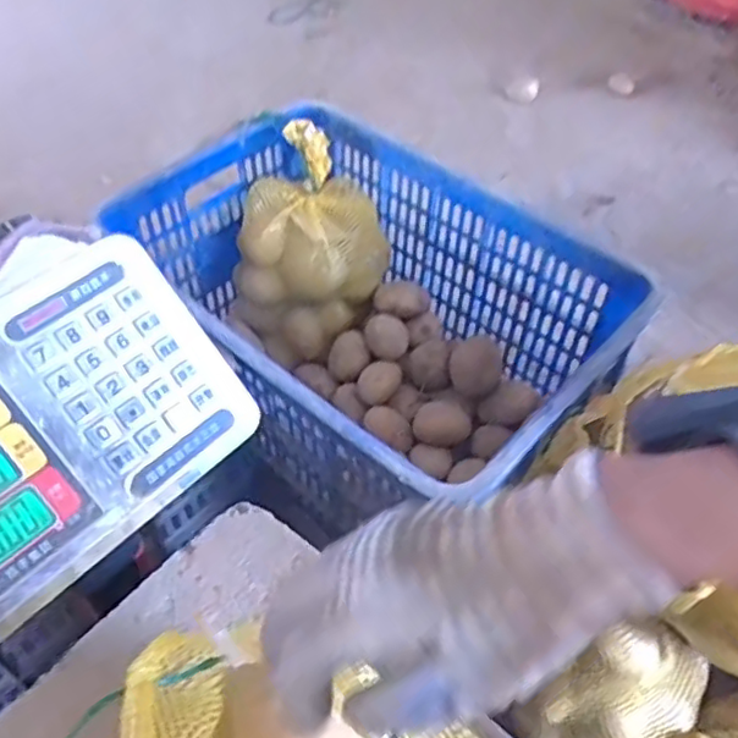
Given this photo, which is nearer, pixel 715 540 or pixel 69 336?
pixel 715 540

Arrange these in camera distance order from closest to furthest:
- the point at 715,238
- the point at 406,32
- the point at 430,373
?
the point at 430,373 < the point at 715,238 < the point at 406,32

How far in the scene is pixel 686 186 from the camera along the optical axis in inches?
51.82

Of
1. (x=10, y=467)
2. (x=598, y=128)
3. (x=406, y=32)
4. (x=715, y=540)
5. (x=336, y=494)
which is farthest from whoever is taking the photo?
(x=406, y=32)

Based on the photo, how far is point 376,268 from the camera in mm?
919

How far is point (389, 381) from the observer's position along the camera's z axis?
88.6 centimetres

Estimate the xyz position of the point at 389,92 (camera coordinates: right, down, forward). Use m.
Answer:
(0.044, -0.602, 1.563)

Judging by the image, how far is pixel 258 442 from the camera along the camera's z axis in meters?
0.79

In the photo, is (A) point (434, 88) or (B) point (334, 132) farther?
(A) point (434, 88)

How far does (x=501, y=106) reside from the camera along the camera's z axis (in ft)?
4.82

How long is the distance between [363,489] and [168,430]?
0.24 m

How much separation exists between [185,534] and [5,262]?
1.027 feet

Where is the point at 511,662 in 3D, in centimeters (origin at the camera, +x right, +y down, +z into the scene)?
(4.6, 9.5, 23.2)

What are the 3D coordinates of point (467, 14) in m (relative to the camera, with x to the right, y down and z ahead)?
(0.259, -0.934, 1.891)

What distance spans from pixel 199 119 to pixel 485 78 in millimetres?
612

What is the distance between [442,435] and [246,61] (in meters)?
1.11

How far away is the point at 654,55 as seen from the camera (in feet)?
4.98

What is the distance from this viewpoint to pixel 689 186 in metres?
1.32

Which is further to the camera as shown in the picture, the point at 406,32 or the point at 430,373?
the point at 406,32

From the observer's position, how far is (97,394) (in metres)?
0.45

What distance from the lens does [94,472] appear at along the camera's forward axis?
17.33 inches

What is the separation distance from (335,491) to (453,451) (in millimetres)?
234

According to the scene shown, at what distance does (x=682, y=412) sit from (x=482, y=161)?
1.19 meters
